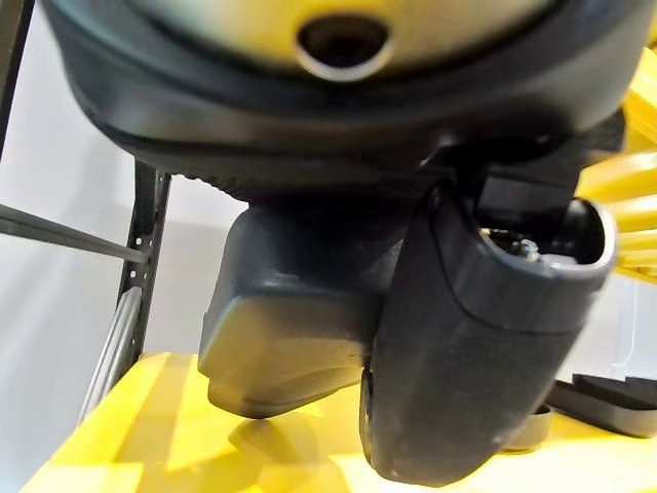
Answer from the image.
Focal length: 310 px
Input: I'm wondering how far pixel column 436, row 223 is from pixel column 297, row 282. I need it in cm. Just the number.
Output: 3.8
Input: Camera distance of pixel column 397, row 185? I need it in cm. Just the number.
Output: 7.2
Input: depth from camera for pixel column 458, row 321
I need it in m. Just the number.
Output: 0.061
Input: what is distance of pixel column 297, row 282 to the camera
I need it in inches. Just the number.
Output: 3.2
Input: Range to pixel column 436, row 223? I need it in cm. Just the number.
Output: 6.4
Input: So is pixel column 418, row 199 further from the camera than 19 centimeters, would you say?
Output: No
